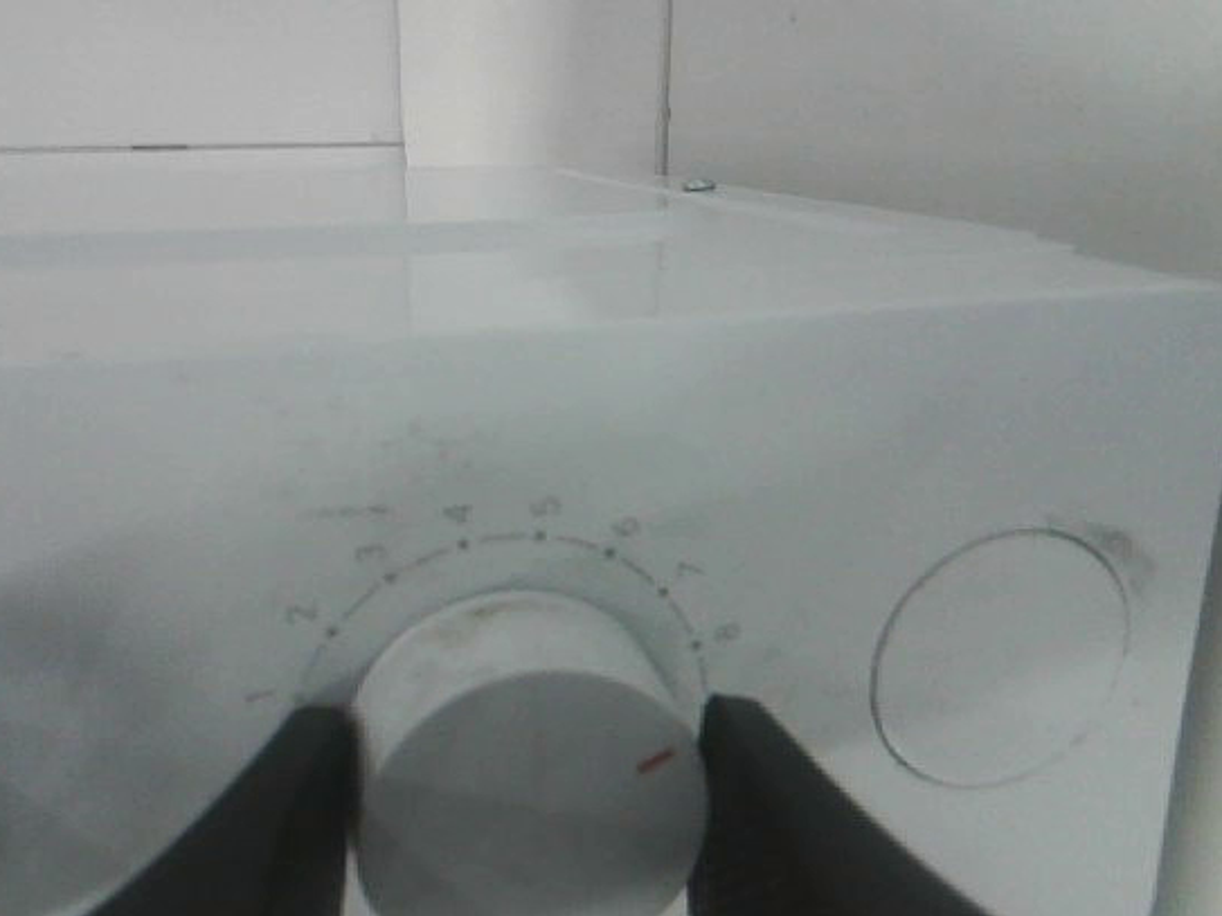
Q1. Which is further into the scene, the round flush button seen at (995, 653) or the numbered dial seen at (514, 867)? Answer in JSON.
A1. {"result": "round flush button"}

